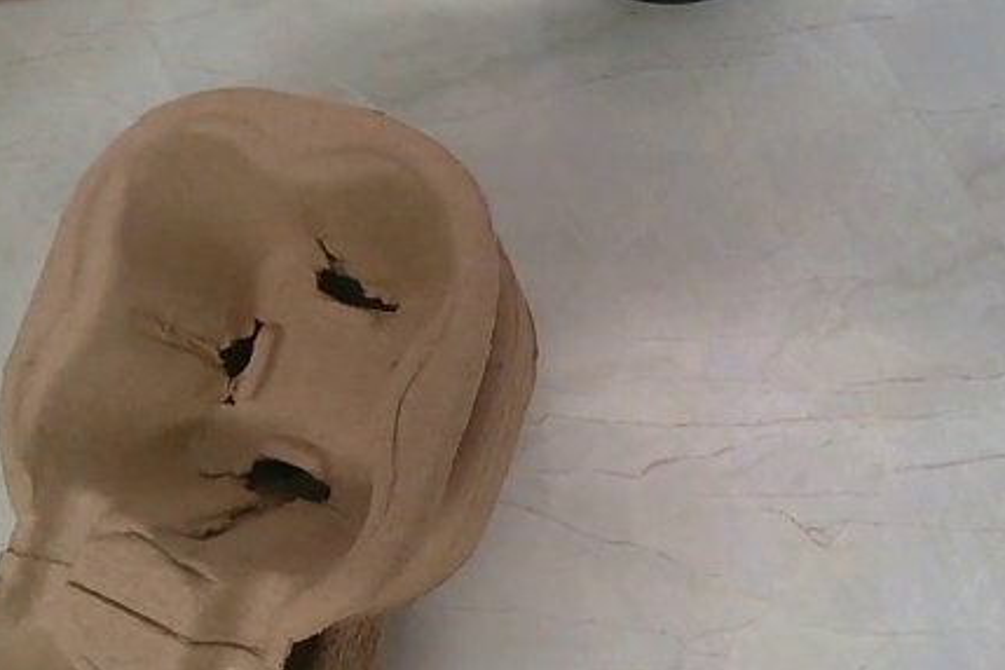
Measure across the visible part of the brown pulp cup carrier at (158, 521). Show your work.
True size ≈ 8.9 cm
Edges: (3, 469), (405, 604)
Size in pixels = √((405 − 3)² + (604 − 469)²) = 424 px
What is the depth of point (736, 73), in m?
0.295
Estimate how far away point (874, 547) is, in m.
0.271
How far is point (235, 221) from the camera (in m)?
0.212
